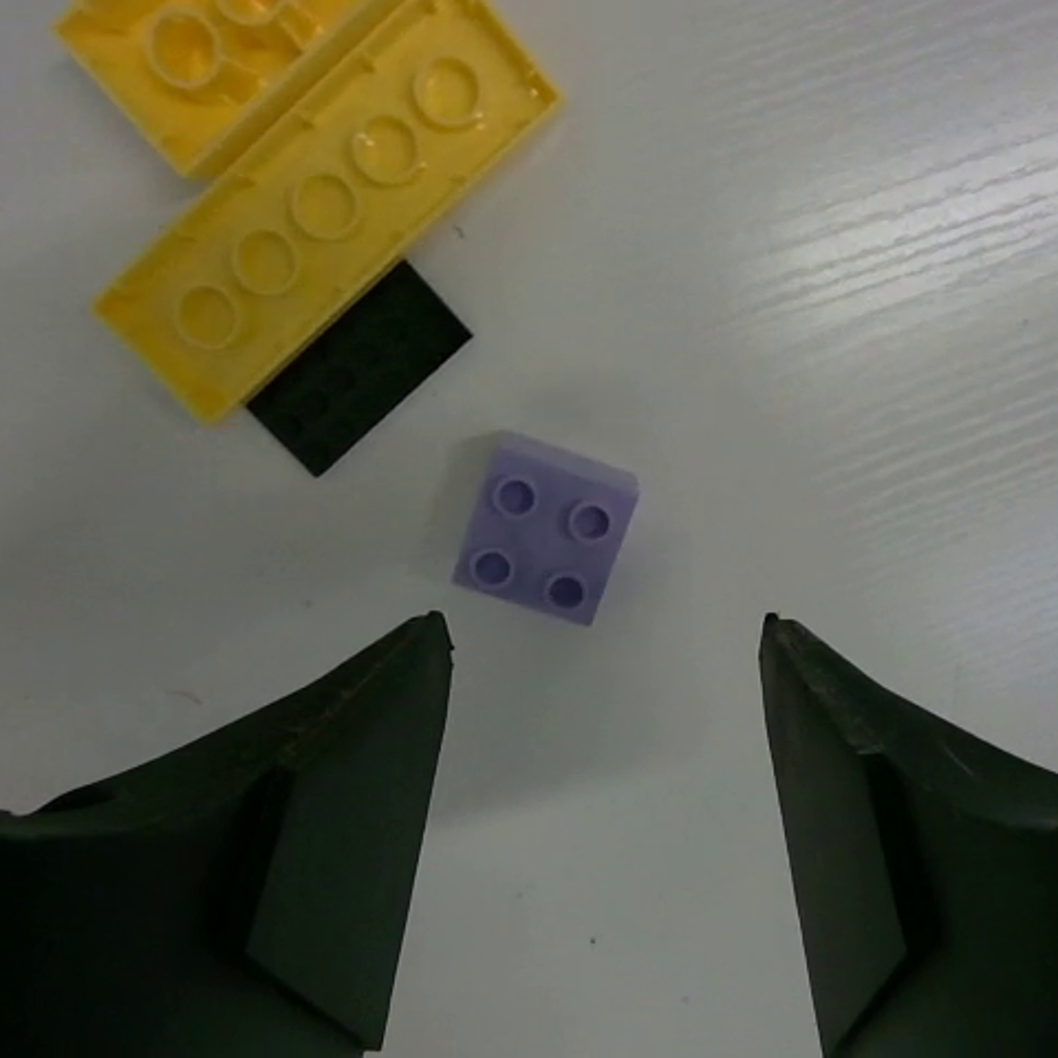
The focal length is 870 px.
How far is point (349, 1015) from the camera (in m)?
0.097
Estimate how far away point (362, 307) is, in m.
0.180
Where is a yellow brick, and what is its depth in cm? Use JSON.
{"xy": [331, 197], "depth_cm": 16.5}
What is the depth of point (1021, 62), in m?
0.174
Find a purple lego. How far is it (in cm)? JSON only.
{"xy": [552, 516], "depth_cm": 17.8}
